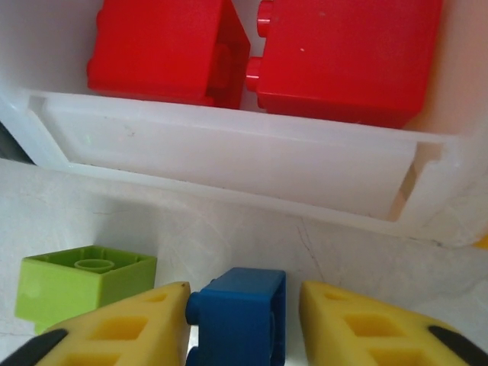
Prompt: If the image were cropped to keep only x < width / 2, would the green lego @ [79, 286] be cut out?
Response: No

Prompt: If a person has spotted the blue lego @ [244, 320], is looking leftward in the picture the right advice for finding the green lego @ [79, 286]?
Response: Yes

